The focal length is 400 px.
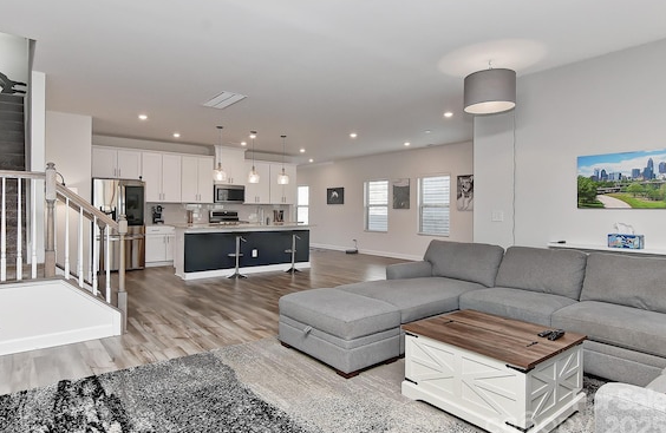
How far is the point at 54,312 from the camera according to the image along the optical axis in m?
3.38

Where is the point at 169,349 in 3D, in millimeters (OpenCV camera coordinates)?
(-1389, 1131, 3333)

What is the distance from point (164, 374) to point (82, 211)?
182 cm

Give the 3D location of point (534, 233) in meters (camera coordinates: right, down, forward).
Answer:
(2.17, 0.18, 4.41)

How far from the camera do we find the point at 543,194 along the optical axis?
170 inches

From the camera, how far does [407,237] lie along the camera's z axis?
970 cm

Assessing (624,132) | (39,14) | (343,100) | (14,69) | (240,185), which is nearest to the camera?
(39,14)

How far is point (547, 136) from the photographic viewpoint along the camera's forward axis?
14.1 feet

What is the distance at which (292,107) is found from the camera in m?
5.68

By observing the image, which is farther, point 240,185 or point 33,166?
point 240,185

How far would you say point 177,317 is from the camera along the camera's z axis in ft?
14.1

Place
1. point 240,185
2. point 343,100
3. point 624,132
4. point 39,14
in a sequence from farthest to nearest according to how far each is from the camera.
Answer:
1. point 240,185
2. point 343,100
3. point 624,132
4. point 39,14

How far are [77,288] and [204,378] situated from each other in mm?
1610

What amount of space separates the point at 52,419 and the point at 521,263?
381 cm

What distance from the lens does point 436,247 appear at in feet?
15.2

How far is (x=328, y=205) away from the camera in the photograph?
11.8 metres

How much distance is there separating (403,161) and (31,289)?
807 centimetres

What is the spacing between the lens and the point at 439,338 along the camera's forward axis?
244cm

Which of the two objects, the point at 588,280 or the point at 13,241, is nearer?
the point at 588,280

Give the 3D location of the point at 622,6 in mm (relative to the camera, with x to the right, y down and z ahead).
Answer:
(2077, -1510, 2934)

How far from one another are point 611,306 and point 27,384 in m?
4.23

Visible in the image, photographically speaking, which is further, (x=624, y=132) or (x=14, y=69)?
(x=14, y=69)

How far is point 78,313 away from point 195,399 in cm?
179
